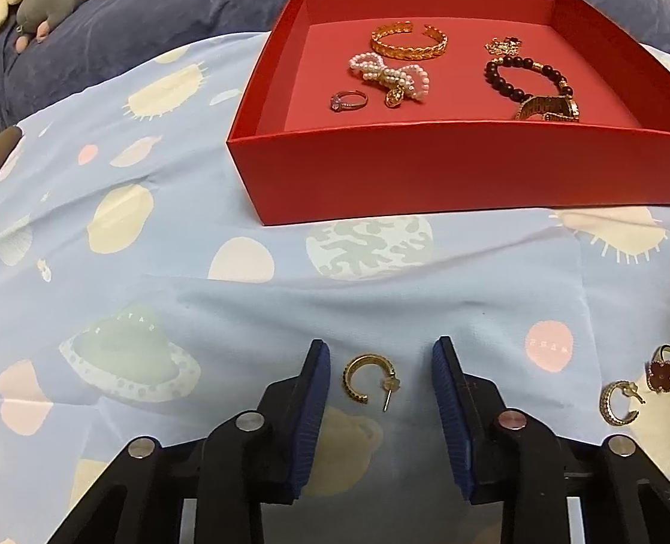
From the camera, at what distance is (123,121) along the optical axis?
23.5 cm

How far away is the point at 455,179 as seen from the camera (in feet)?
0.445

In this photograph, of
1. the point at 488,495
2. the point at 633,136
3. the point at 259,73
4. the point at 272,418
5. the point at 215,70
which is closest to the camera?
the point at 488,495

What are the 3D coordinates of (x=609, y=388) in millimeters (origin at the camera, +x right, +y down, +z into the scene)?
(98, 44, 104)

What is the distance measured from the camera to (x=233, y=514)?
5.5cm

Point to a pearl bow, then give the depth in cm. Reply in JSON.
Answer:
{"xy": [391, 76], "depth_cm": 19.8}

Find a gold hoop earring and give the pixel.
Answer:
(366, 382)

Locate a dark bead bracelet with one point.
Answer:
(526, 76)

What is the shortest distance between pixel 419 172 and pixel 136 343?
12.9 centimetres

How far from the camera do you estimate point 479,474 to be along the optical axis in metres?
0.063

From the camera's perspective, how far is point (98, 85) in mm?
294

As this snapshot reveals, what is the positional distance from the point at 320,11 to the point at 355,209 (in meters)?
0.236

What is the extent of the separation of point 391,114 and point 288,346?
0.142 metres

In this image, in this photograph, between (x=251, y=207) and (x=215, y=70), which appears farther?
(x=215, y=70)

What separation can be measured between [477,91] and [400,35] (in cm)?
9.9

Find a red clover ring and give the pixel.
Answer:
[667, 373]

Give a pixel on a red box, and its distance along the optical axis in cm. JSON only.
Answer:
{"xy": [478, 181], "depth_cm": 13.6}

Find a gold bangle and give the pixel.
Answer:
(409, 40)

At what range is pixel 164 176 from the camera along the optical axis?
0.189 meters

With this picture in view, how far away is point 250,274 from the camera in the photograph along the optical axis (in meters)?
0.149

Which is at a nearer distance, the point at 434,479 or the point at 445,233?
the point at 434,479

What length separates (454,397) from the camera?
0.086m

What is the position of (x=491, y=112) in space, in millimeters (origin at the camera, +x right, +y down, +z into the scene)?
(90, -95, 190)
